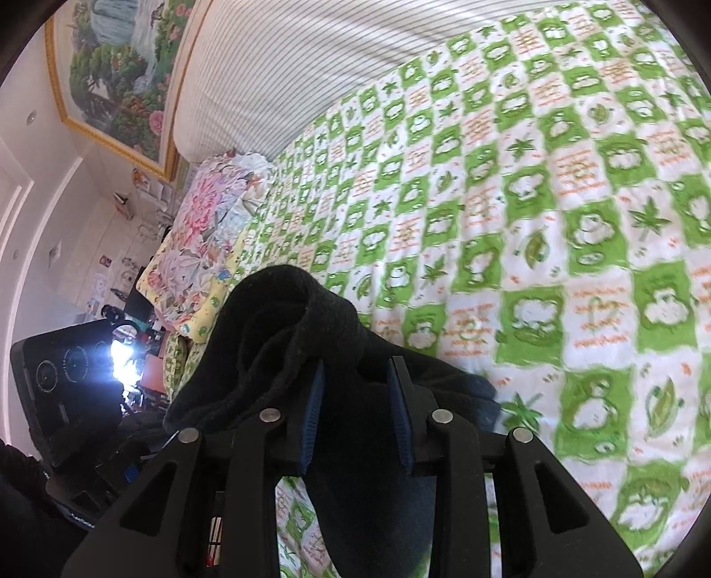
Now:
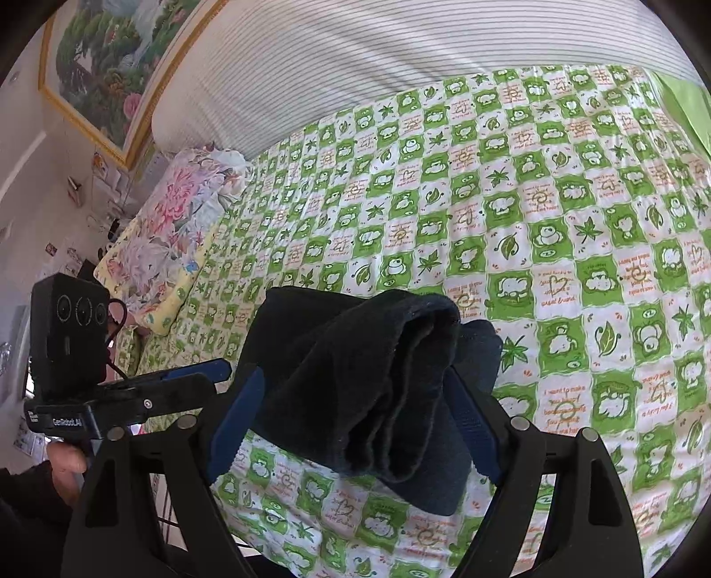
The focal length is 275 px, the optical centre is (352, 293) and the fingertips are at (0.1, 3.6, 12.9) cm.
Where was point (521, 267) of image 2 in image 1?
[550, 282]
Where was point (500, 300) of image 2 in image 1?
[516, 334]
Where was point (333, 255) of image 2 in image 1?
[337, 263]
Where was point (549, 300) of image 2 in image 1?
[586, 339]
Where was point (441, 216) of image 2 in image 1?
[453, 207]
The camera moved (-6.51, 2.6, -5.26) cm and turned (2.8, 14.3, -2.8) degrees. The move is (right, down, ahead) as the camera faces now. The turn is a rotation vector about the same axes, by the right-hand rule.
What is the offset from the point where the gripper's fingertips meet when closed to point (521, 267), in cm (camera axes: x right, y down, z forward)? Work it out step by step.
Match in image 1: (550, 282)
Lens distortion: significant, but it mostly cancels in the depth
With the camera's turn undone = (550, 282) rotated by (-2.8, -14.3, 2.8) degrees = (460, 303)
Disparity in x = 460 − 521 = -61 px
Pixels from centre = 460 − 352 = 108 px
Depth = (focal length × move right − pixels from centre × move ahead) ÷ disparity = (275 × (-6.51) − 108 × (-5.26)) ÷ (-61) = (-1790.25 − (-568.08)) ÷ (-61) = -1222.17 ÷ (-61) = 20.0 cm
Right of the camera ≈ 14.3 cm
Down from the camera ≈ -2.2 cm
From the fingertips = (right, down, depth) − fingertips = (14.3, -2.2, 20.0) − (0.1, 3.6, 12.9) = (14.2, -5.8, 7.1) cm
If I closed now, would that point be between the fingertips? no
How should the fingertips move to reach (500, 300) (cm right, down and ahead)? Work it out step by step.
Match in image 1: (516, 334)
Lens distortion: significant, but it mostly cancels in the depth
With the camera's turn undone = (516, 334) rotated by (-2.8, -14.3, 2.8) degrees = (432, 349)
Disparity in x = 432 − 500 = -68 px
Pixels from centre = 432 − 352 = 80 px
Depth = (focal length × move right − pixels from centre × move ahead) ÷ disparity = (275 × (-6.51) − 80 × (-5.26)) ÷ (-68) = (-1790.25 − (-420.8)) ÷ (-68) = -1369.45 ÷ (-68) = 20.1 cm
Right of the camera ≈ 12.0 cm
Down from the camera ≈ 0.6 cm
From the fingertips = (right, down, depth) − fingertips = (12.0, 0.6, 20.1) − (0.1, 3.6, 12.9) = (11.9, -3.0, 7.2) cm
If I closed now, would that point be between the fingertips? no
